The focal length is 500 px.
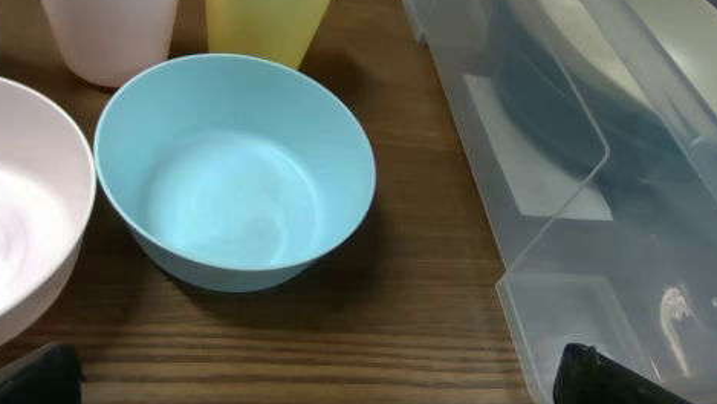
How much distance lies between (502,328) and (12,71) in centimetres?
29.1

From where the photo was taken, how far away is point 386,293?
24.5 centimetres

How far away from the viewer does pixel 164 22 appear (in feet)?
0.80

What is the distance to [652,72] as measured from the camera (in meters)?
0.17

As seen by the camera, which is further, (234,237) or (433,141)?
(433,141)

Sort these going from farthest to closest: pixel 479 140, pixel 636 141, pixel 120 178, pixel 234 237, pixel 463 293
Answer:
pixel 479 140 → pixel 463 293 → pixel 234 237 → pixel 120 178 → pixel 636 141

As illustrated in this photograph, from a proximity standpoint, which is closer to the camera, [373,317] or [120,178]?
[120,178]

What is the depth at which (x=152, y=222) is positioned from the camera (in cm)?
22.4

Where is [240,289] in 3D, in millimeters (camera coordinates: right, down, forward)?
(-50, 37, 207)

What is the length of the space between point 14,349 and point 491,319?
21.2 centimetres

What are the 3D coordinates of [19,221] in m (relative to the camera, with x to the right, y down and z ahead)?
(-0.148, 0.008, 0.205)

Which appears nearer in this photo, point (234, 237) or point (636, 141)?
point (636, 141)

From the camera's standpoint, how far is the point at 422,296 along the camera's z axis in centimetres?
25.1

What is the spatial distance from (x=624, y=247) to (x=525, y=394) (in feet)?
0.29

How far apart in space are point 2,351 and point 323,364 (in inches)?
4.94

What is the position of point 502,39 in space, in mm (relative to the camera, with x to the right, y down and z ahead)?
(77, -88, 273)

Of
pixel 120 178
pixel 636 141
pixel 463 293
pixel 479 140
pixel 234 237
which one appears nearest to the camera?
pixel 636 141

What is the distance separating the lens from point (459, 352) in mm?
239

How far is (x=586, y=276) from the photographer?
0.698ft

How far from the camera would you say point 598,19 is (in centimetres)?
19.4

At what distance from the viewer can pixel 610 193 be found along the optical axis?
20.0 cm

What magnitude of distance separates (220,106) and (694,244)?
20.9cm

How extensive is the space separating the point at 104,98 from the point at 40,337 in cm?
13.4
